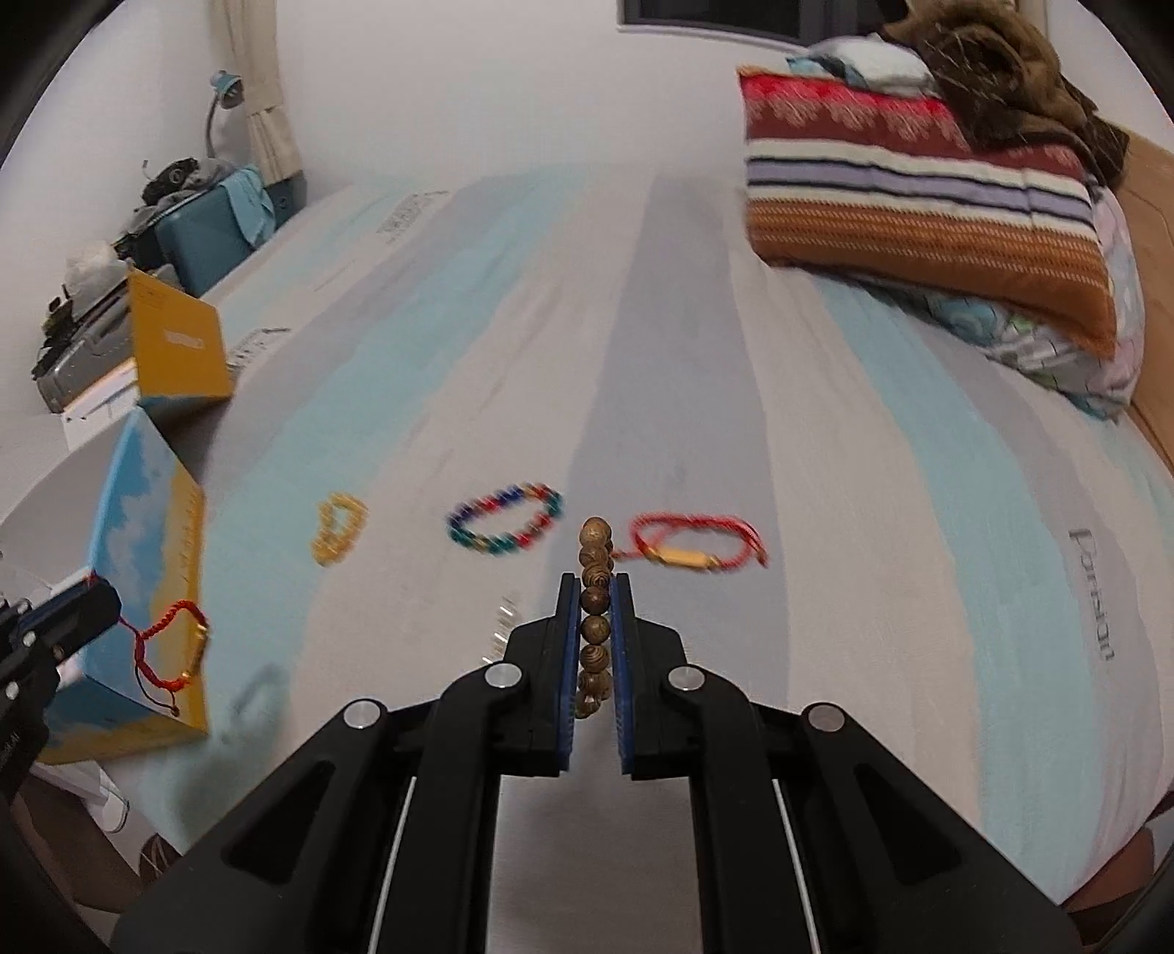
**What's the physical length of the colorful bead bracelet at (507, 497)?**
around 77 mm

